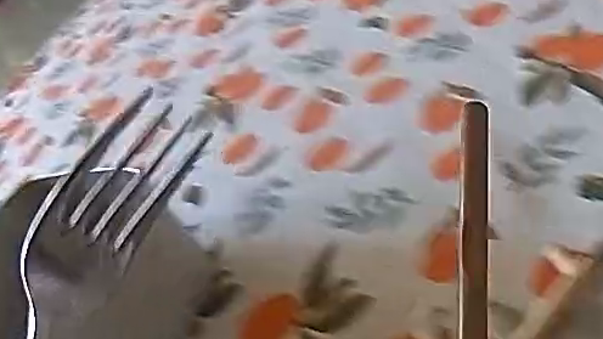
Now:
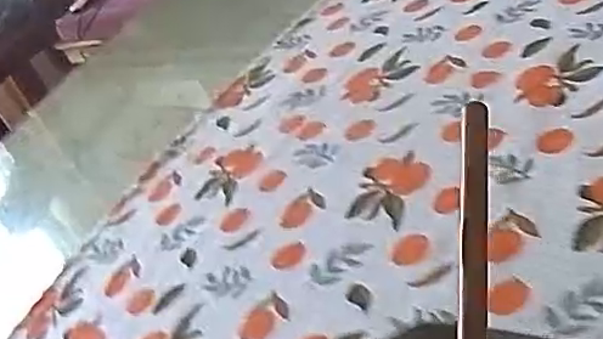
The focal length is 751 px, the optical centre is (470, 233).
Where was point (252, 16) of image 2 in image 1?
[51, 16]
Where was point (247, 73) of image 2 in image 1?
[33, 61]
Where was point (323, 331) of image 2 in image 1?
hidden
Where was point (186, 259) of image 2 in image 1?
out of view
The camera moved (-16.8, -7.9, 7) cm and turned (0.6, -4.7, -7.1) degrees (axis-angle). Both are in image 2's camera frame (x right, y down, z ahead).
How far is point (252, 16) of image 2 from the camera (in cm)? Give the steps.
Same point in image 1: (51, 16)
Lens distortion: too large to triangulate
Depth by eye ~ 71.7 cm
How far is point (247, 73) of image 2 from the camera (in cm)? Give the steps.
Same point in image 1: (33, 61)
Lens distortion: too large to triangulate
Depth by eye ~ 61.4 cm
